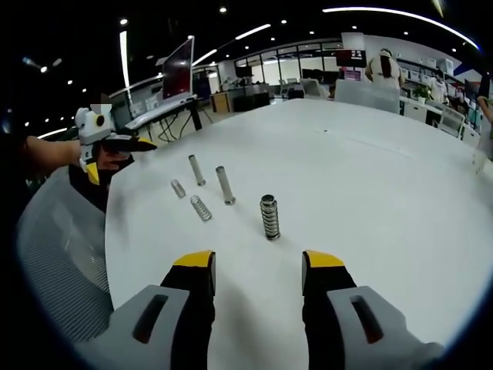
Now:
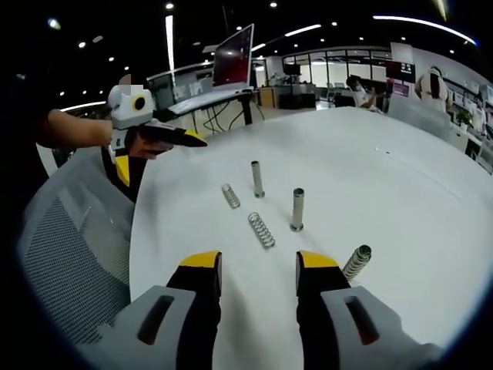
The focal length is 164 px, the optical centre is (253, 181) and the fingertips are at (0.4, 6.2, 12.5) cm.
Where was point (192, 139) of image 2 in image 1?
[146, 145]
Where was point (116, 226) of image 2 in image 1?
[91, 236]
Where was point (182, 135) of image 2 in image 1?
[136, 142]
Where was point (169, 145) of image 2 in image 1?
[127, 154]
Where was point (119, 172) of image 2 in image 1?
[91, 177]
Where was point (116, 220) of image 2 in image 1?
[91, 230]
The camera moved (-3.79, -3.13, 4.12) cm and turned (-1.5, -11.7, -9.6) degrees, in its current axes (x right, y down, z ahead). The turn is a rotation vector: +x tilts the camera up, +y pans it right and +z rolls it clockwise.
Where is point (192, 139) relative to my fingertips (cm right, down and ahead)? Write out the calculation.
In image 1: (146, 145)
Lens distortion: too large to triangulate
Estimated depth ≈ 27.0 cm
Right of the camera ≈ -10.7 cm
Down from the camera ≈ -7.4 cm
From the fingertips = (right, down, depth) − fingertips = (-10.7, -7.4, 27.0) − (0.4, 6.2, 12.5) = (-11.1, -13.6, 14.5) cm
Between the fingers? no
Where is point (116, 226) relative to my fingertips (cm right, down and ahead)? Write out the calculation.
In image 1: (91, 236)
Lens distortion: too large to triangulate
Estimated depth ≈ 20.4 cm
Right of the camera ≈ -23.9 cm
Down from the camera ≈ 7.9 cm
From the fingertips = (right, down, depth) − fingertips = (-23.9, 7.9, 20.4) − (0.4, 6.2, 12.5) = (-24.3, 1.7, 7.9) cm
Between the fingers? no
